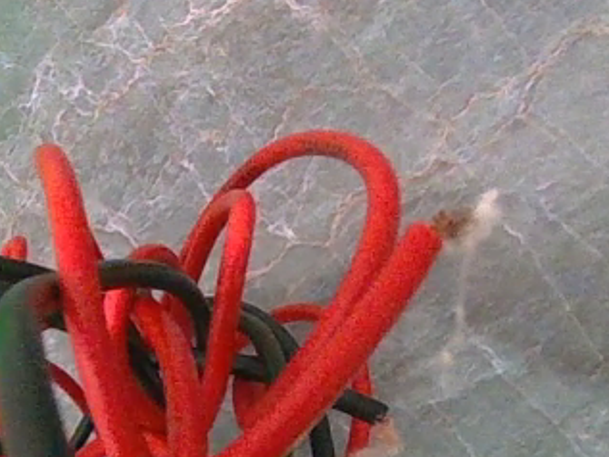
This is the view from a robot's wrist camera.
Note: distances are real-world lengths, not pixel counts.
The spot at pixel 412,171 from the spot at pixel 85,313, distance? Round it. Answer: 0.10 m.
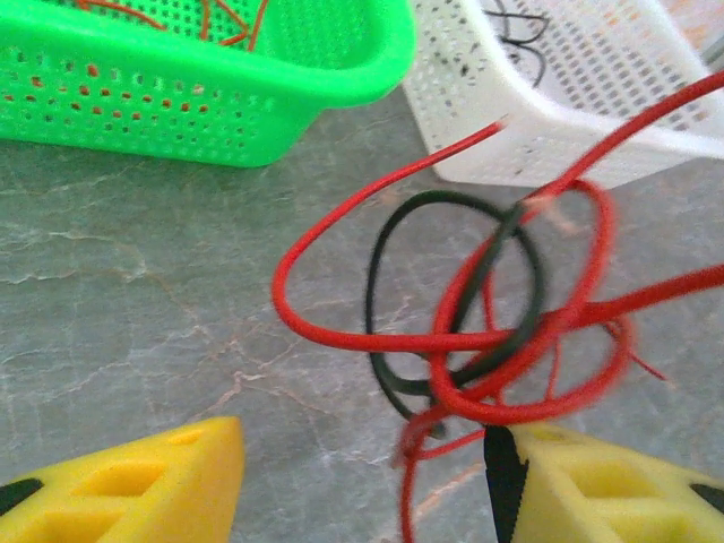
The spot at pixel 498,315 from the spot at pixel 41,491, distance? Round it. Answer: 0.26 m.
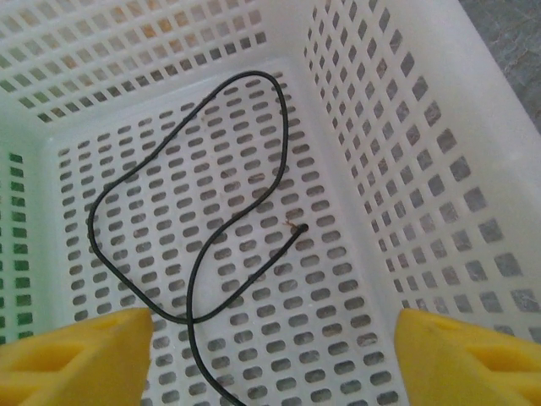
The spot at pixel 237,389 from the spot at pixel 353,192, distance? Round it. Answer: 0.12 m.
